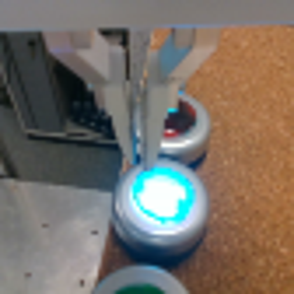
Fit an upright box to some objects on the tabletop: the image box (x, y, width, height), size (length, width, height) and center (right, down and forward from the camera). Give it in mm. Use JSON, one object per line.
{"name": "round silver button light", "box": [112, 158, 98, 101], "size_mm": [63, 62, 45], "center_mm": [11, 48, 261]}

